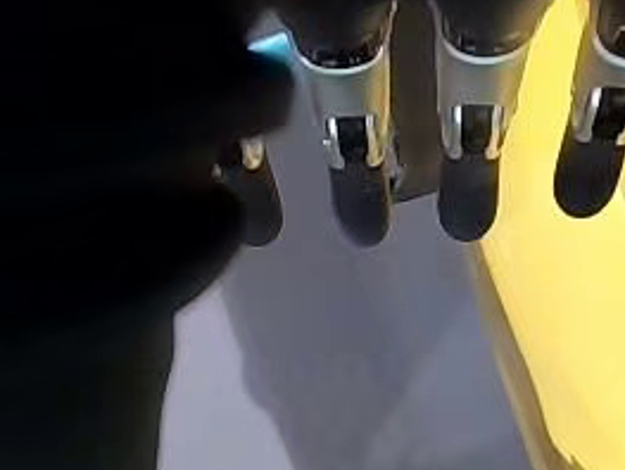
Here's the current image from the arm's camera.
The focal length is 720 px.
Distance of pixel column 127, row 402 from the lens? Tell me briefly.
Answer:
72 mm.
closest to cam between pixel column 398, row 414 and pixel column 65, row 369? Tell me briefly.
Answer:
Pixel column 65, row 369 is nearer.
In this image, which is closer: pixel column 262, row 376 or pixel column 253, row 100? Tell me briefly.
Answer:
Pixel column 253, row 100 is closer to the camera.
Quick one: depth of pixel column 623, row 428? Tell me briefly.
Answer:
Close to 290 mm.
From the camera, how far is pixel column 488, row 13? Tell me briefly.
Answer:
I'd estimate 91 mm.
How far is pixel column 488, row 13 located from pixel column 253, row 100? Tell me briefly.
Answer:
Around 38 mm, point to point.
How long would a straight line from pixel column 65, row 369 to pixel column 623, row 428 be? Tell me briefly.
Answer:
Roughly 282 mm.
